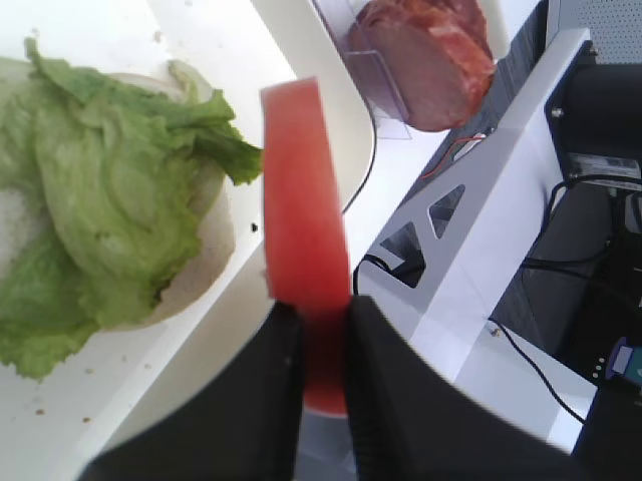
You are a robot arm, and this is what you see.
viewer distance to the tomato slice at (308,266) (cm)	10.3
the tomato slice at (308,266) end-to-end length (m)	0.079
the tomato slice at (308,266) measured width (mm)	17
